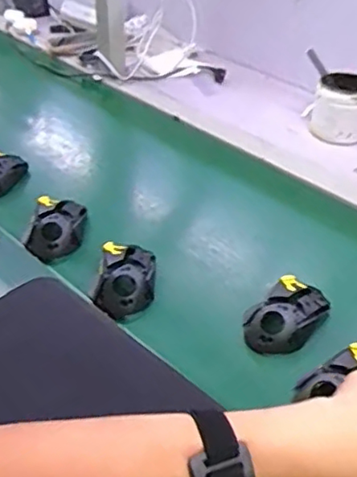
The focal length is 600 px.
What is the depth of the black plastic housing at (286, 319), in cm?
66.9
